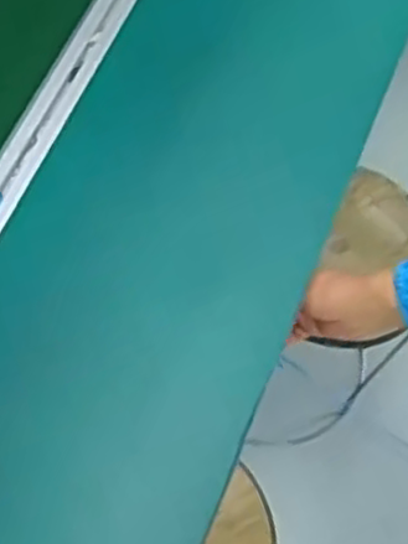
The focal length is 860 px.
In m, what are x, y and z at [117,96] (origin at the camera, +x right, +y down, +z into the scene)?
(-0.090, -0.180, 0.888)

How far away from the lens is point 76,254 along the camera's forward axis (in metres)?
0.829

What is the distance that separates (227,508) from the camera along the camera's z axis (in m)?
1.083

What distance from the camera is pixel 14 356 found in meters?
0.808

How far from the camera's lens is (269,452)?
168.5 cm

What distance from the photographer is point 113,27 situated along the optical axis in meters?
0.984

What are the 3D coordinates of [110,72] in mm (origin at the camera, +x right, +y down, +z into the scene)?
(-100, -211, 917)

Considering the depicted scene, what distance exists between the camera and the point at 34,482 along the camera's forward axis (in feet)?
2.571

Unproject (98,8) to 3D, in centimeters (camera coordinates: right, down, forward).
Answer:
(-12.4, -30.6, 100.4)

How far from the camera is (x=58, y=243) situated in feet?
2.730

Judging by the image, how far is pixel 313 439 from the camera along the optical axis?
1684mm

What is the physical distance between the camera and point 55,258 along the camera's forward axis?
2.718 ft
